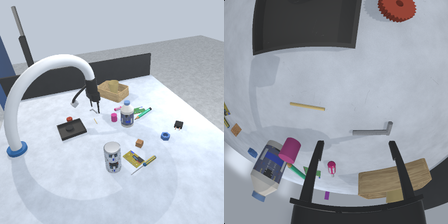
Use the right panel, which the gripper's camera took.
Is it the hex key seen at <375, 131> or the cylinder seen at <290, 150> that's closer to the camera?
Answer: The hex key is closer.
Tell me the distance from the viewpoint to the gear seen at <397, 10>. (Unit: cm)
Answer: It's about 4.5cm away.
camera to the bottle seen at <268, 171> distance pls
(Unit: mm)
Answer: It's 158mm away.
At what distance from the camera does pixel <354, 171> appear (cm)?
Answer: Somewhere near 24.2cm.
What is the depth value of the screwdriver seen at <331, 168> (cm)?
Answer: 20.4cm from the camera.
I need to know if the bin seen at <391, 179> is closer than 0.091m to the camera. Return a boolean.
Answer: False
